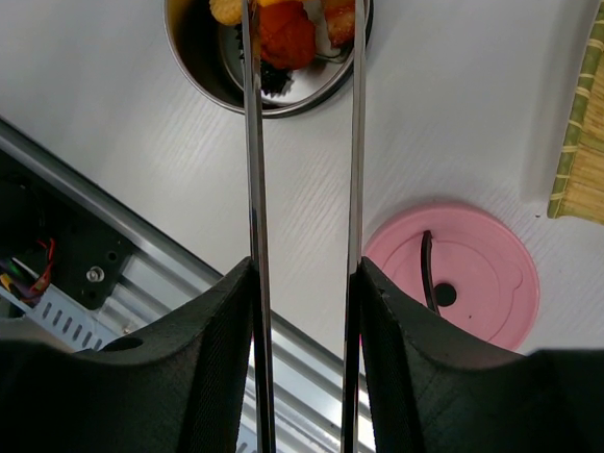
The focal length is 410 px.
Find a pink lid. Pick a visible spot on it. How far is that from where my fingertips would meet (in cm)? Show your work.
Where the fingertips would meet: pixel (305, 262), depth ≈ 14.9 cm
Pink lid: pixel (483, 270), depth ≈ 27.2 cm
Forward = object depth − fingertip depth = 27.2 − 14.9 = 12.3 cm
Right of the fingertips ≈ 11.6 cm
Down from the fingertips ≈ 2.2 cm
Straight-line distance = √(forward² + right² + down²) = √(12.3² + 11.6² + 2.2²) = 17.0 cm
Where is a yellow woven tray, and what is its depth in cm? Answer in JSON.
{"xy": [601, 184], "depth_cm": 24.2}
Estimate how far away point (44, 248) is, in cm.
33.1
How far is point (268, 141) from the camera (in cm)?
29.9
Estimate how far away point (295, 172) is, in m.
0.299
